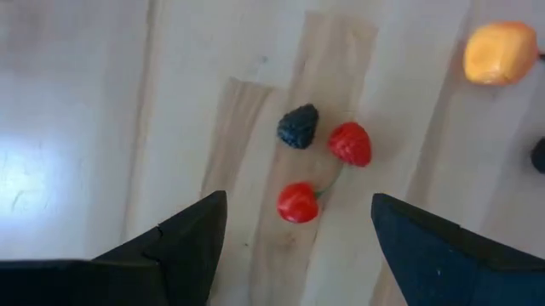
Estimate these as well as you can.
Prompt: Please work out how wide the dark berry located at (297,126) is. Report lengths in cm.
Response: It measures about 2.2 centimeters.

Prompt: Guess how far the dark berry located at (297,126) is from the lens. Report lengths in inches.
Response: Close to 6.3 inches.

